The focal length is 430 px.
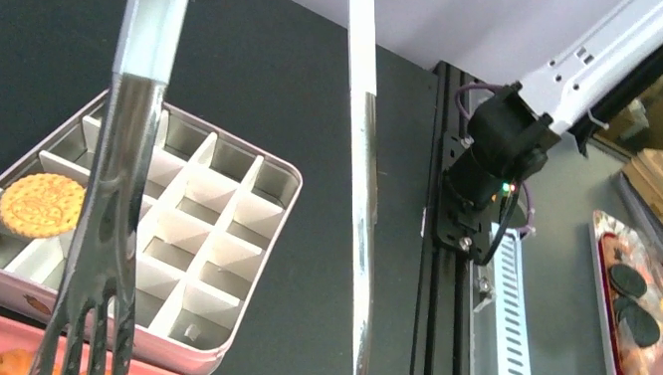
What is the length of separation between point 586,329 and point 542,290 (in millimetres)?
65

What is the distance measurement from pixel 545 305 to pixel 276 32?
49.5cm

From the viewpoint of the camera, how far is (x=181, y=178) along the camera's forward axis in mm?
348

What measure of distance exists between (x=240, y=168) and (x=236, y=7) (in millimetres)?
326

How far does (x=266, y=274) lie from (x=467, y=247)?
8.97 inches

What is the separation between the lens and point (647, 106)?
9.325 feet

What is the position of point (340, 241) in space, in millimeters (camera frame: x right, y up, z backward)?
(10, -53, -430)

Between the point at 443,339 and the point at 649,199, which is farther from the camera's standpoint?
the point at 649,199

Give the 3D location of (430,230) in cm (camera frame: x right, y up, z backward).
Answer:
(11.3, -4.9, -48.7)

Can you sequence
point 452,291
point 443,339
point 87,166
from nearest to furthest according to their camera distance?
point 87,166, point 443,339, point 452,291

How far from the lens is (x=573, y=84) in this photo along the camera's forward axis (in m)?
0.419

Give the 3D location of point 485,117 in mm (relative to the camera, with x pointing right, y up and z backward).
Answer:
(168, 76, -463)

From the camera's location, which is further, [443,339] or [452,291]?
[452,291]

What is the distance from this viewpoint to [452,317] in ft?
1.390

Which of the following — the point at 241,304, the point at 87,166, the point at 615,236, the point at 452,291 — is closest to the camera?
the point at 241,304

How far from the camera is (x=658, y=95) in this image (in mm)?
2761

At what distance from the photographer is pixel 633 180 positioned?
68.8 centimetres

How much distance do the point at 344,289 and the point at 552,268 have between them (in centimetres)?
28.9

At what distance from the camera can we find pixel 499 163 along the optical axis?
461 mm

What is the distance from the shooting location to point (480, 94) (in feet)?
2.409

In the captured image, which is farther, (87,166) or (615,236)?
(615,236)

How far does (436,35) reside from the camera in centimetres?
73.1

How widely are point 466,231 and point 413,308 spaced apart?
0.124m
